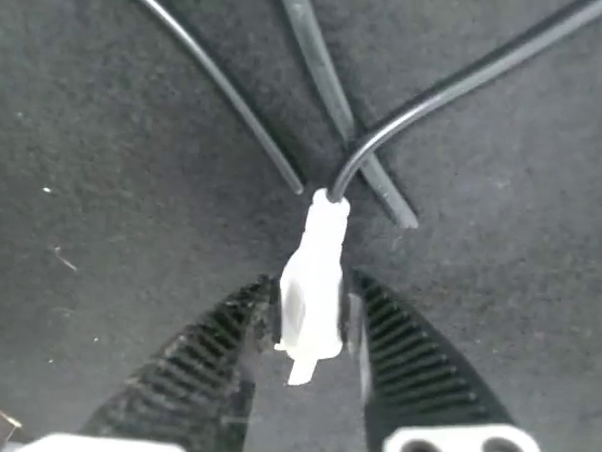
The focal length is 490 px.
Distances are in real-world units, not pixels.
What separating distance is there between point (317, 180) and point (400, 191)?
0.065 ft

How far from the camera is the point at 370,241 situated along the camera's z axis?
123mm

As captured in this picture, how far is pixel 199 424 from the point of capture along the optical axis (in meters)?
0.09

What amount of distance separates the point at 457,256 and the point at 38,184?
107 mm

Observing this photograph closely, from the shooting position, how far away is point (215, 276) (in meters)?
0.14

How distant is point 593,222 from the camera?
0.11 metres

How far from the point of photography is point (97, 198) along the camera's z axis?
126 millimetres

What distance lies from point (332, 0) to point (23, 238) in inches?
4.10

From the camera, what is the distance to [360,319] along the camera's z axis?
112 mm

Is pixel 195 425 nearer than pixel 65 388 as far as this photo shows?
Yes

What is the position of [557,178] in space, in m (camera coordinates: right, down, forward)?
(0.056, -0.010, 0.108)

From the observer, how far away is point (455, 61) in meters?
0.10

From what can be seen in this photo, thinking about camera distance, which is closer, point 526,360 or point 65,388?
point 526,360

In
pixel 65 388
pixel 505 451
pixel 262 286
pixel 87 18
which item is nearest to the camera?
pixel 505 451

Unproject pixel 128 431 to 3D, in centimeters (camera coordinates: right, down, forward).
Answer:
(-2.9, 3.4, 8.3)

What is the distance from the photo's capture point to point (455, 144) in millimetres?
106

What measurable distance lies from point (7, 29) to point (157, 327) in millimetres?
89

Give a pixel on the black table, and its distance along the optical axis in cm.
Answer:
(91, 135), 11.5 cm

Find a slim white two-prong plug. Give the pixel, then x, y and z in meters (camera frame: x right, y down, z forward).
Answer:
(317,244), at (0.004, 0.004, 0.116)
